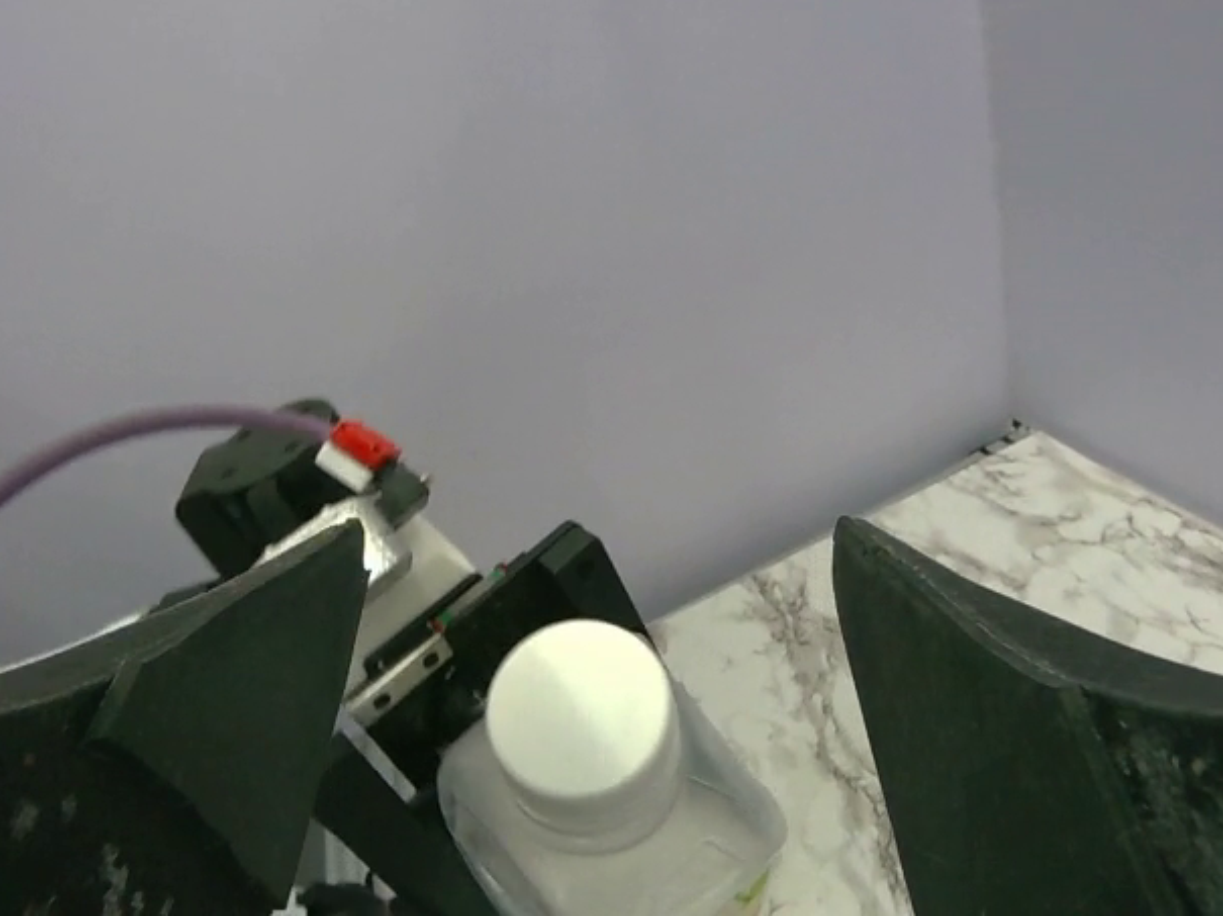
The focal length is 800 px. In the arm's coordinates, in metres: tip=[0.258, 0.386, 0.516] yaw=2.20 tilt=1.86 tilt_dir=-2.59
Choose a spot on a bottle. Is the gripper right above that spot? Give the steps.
Bottle: at (595, 799)
Spot straight below the gripper: (636, 643)
Gap right in the image ≈ -0.012 m
Gap up in the image ≈ -0.025 m
Image right, in the arm's axes = (cos(yaw), sin(yaw)) = (cos(2.20), sin(2.20)) = (-0.589, 0.808)
Image up, in the arm's axes = (-sin(yaw), cos(yaw)) = (-0.808, -0.589)
Move = gap right * image right + gap up * image up = -0.012 * (-0.589, 0.808) + (-0.025) * (-0.808, -0.589) = (0.027, 0.005) m
Target = tip + move = (0.258, 0.386) + (0.027, 0.005) = (0.285, 0.391) m
Distance to move = sqrt(0.027^2 + 0.005^2) = 0.027 m
Lined up (within 0.02 m)? 0.027 >= 0.02, so no
